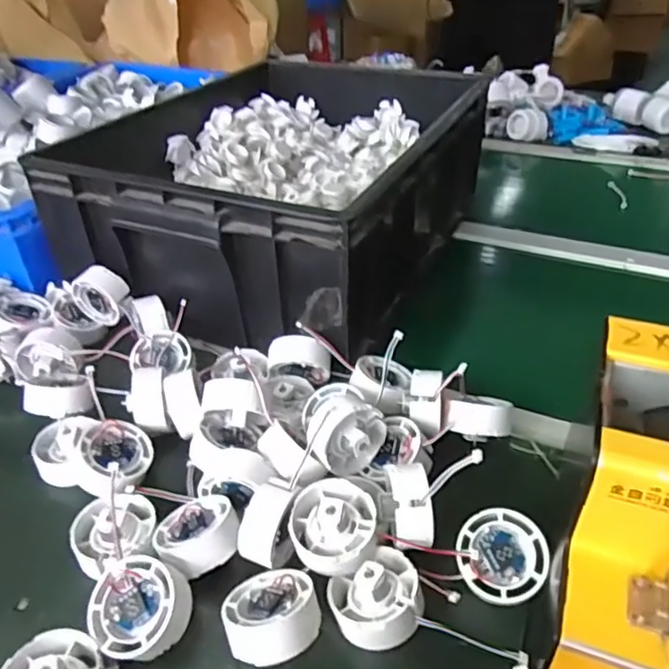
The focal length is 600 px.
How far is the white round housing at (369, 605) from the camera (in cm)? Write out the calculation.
Edge pixels: (338, 627), (418, 575)
Physical size ≈ 5.7 cm
Size in pixels = √((418 - 338)² + (627 - 575)²) = 95 px
Distance from the camera = focal length × physical size / size in pixels = 600 × 5.7 / 95 = 36.0 cm
